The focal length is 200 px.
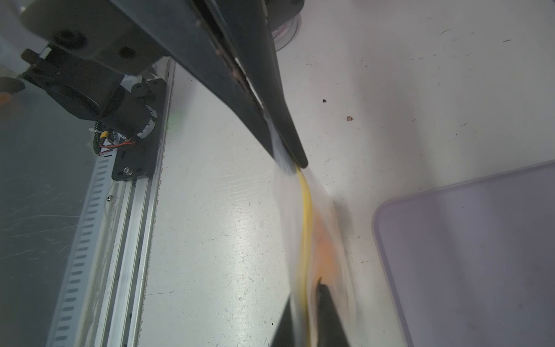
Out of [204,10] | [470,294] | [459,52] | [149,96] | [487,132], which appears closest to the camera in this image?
[204,10]

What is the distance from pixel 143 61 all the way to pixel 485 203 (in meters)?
0.370

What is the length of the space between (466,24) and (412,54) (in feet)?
0.384

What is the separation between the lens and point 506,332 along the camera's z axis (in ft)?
0.637

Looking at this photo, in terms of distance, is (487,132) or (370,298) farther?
(487,132)

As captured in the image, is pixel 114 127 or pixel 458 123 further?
pixel 114 127

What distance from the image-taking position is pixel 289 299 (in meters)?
0.082

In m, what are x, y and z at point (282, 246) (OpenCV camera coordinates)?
(0.008, 0.094, 0.275)

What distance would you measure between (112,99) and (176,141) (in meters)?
0.100

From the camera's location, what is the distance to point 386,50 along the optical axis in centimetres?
36.9

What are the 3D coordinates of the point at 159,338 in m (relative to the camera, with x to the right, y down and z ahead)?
(-0.152, 0.200, 0.265)

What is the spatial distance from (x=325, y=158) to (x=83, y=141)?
0.469m

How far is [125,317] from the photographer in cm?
28.7

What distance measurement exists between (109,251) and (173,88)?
0.987 feet

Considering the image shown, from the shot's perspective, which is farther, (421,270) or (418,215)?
(418,215)

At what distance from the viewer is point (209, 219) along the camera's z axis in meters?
0.311

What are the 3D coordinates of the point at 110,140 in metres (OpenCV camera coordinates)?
(-0.307, -0.056, 0.398)

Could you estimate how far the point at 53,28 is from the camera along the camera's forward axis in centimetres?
7.3

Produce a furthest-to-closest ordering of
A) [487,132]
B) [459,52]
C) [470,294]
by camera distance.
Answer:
1. [459,52]
2. [487,132]
3. [470,294]

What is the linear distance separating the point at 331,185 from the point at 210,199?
0.617 ft

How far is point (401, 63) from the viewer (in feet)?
1.154

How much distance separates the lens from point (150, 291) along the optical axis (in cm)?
29.1

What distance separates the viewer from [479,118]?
287 mm
